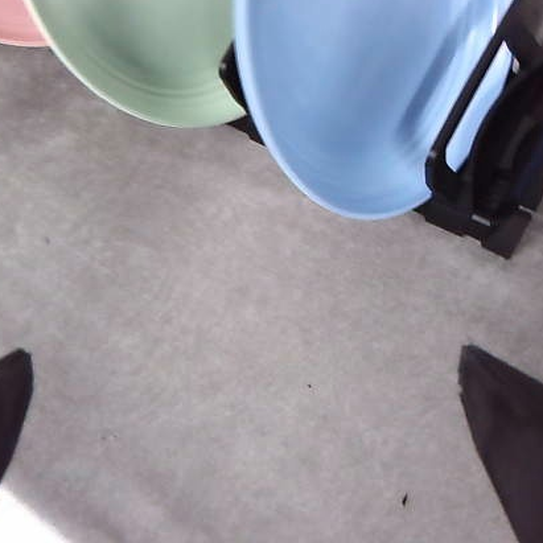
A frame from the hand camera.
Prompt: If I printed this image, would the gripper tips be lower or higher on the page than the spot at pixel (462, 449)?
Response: In the image, the gripper tips appear higher than the spot at pixel (462, 449).

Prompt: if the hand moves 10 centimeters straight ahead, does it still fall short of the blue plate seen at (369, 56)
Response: Yep

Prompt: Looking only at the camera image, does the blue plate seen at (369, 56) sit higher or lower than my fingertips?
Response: The blue plate seen at (369, 56) is higher in the camera image.

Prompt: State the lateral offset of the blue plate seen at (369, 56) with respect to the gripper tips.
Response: 2.5 inches to the right to line up with the blue plate seen at (369, 56).

